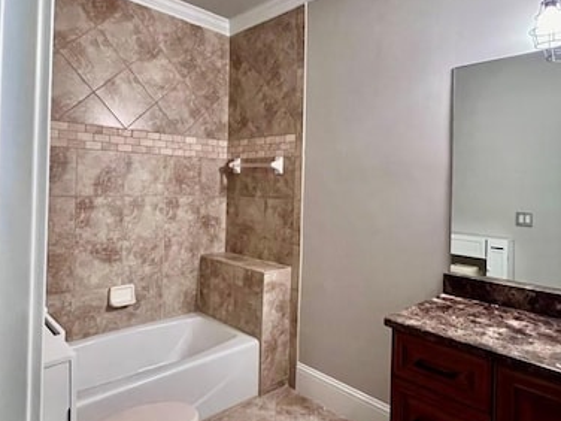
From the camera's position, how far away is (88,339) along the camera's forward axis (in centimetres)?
245

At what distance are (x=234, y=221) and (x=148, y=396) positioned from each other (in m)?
1.30

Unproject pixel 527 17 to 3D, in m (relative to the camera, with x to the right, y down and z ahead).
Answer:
(1.02, -0.80, 1.61)

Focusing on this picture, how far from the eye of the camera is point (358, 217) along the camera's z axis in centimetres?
223

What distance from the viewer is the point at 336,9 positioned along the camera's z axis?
2.29m

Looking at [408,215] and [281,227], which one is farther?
[281,227]

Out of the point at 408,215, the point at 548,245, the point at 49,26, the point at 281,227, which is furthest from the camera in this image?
the point at 281,227

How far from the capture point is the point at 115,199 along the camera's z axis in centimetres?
253

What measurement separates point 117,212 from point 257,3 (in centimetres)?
169

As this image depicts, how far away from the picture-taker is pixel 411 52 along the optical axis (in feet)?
6.52

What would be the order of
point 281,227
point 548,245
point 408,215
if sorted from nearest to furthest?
1. point 548,245
2. point 408,215
3. point 281,227

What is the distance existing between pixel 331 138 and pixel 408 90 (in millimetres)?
519

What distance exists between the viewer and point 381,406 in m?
2.16

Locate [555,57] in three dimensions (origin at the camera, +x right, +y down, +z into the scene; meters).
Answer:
(1.09, -0.61, 1.55)

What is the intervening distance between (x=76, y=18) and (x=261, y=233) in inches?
69.1

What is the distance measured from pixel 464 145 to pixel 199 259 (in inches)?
76.3

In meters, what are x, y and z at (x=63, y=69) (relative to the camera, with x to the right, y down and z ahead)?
(-1.26, -0.82, 2.25)

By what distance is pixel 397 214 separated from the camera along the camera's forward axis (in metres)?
2.08

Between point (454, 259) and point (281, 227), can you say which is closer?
point (454, 259)

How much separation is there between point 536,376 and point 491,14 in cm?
145

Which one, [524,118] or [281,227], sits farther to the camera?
[281,227]

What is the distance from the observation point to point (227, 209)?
3.07 m

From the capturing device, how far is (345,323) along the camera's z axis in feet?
7.60
